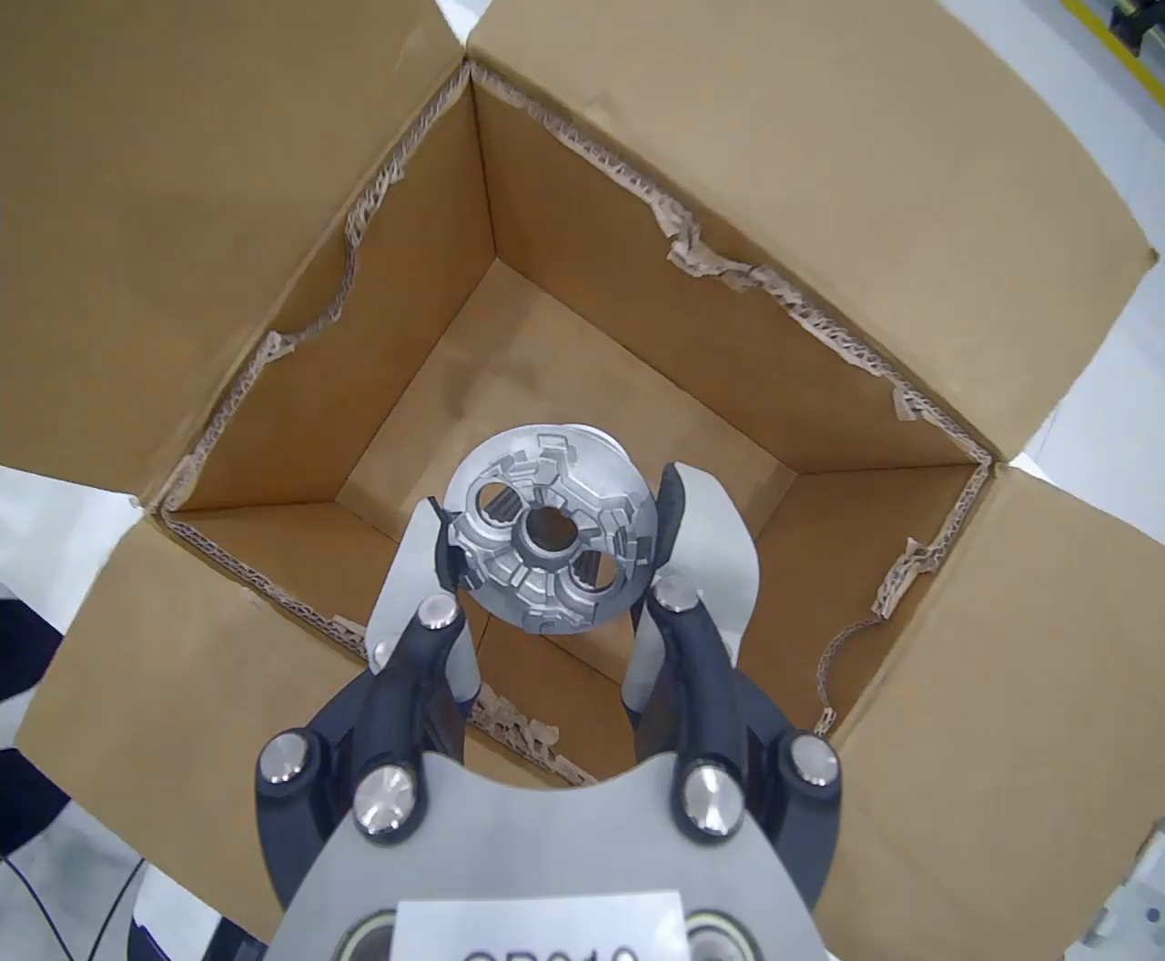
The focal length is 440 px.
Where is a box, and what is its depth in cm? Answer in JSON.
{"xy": [803, 251], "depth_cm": 17.8}
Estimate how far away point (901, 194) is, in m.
0.17
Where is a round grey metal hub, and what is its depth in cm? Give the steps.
Position in the image: (543, 501)
Edges: (518, 428), (590, 626)
Size in pixels = √((590 − 518)² + (626 − 428)²) = 211 px
Real size ≈ 5.5 cm
Distance from the camera = focal length × real size / size in pixels = 440 × 5.5 / 211 = 11.5 cm
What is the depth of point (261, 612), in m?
0.17
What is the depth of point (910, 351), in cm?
18.4
